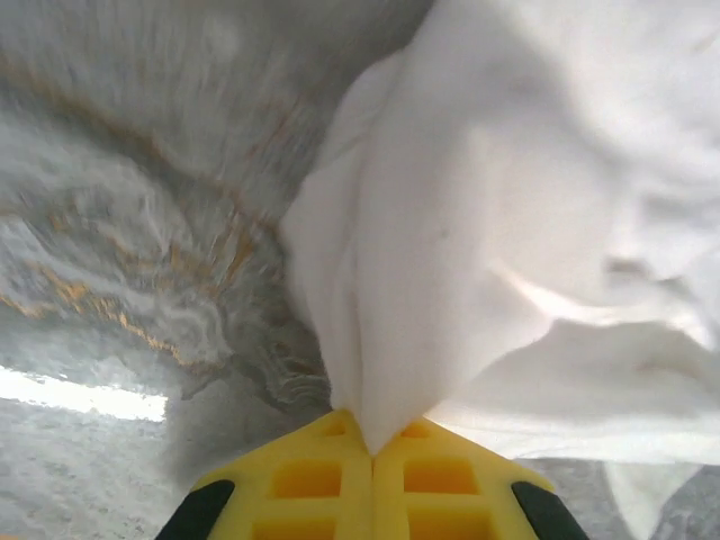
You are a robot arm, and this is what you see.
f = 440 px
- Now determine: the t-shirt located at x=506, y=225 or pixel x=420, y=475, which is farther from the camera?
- That's the t-shirt located at x=506, y=225.
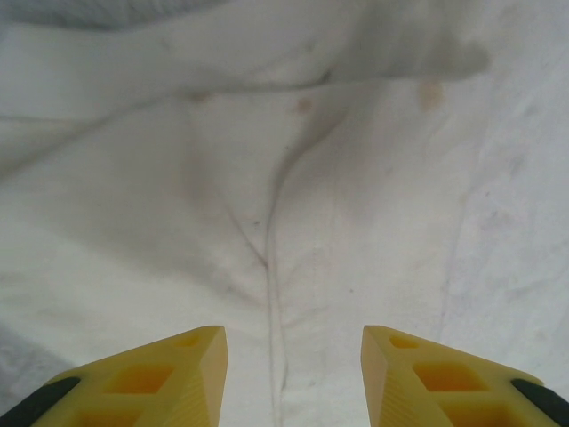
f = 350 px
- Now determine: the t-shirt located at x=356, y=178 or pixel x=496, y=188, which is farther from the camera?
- That's pixel x=496, y=188.
